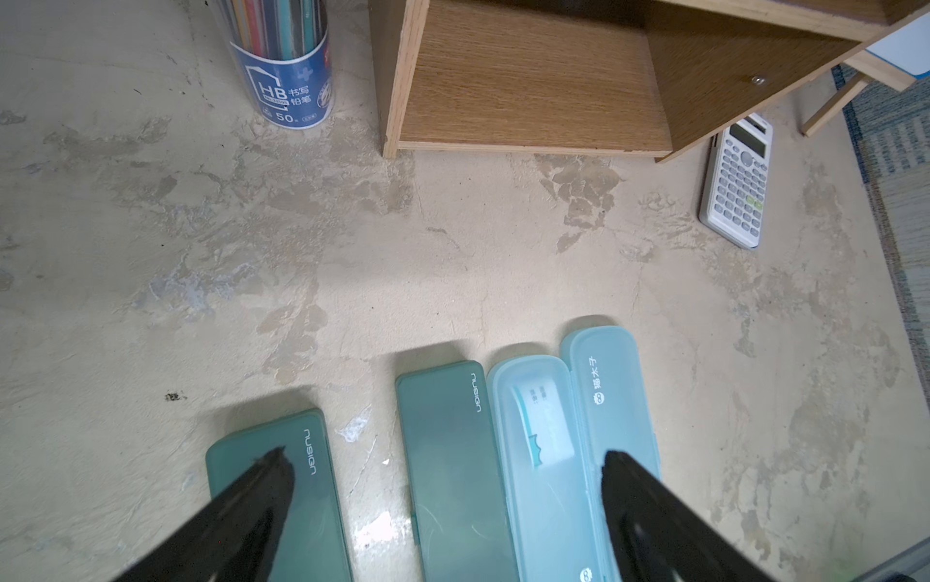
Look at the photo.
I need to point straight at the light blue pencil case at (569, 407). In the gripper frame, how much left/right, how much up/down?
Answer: right 0.102 m; down 0.126 m
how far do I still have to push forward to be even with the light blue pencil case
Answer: roughly 0.140 m
